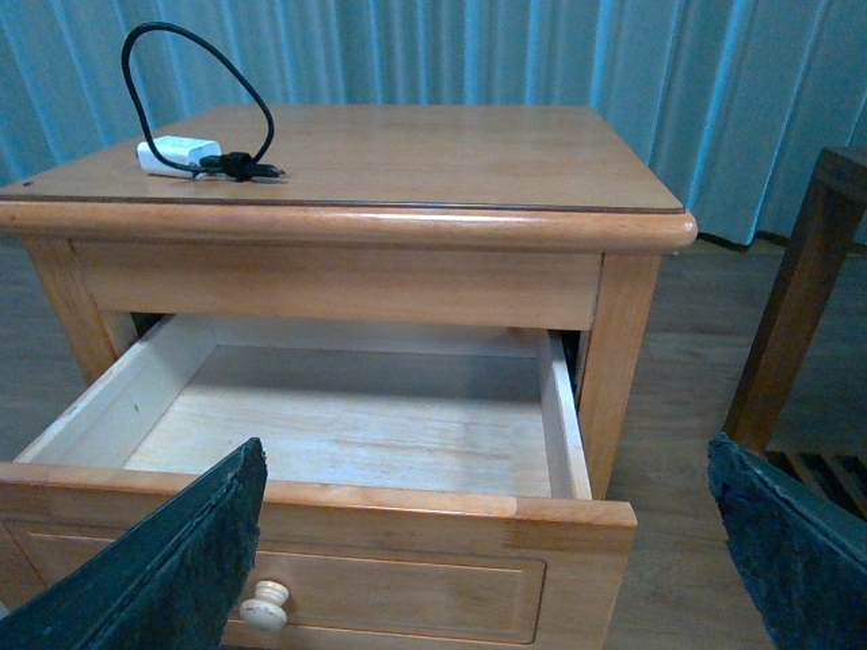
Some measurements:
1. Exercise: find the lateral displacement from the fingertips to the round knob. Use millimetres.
Left 98 millimetres.
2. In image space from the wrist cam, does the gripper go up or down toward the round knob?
Down.
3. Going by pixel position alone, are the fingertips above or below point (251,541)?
Above.
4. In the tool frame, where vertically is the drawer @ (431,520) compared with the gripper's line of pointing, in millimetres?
Down 137 millimetres.
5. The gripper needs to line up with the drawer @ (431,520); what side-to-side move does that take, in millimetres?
Left 10 millimetres.
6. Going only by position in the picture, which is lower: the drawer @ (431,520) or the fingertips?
The drawer @ (431,520).
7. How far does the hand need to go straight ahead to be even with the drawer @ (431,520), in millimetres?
101 millimetres.
